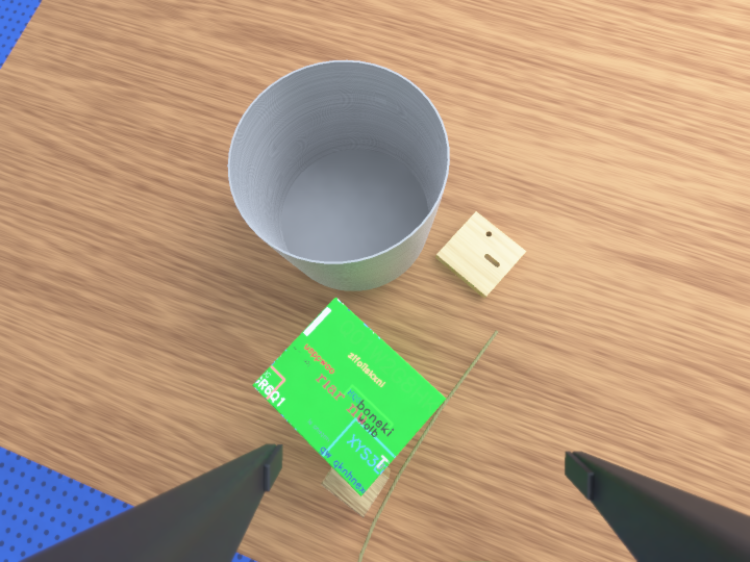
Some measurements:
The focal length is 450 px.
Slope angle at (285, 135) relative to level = 87 deg
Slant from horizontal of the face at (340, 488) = 0 deg
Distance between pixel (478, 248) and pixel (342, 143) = 19 cm
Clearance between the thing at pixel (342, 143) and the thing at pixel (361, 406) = 3 cm
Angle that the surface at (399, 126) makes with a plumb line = 3 deg
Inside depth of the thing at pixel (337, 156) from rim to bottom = 13 cm
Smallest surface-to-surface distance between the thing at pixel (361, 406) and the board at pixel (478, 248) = 11 cm
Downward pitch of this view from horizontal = 77 deg
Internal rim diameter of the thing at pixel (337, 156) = 18 cm
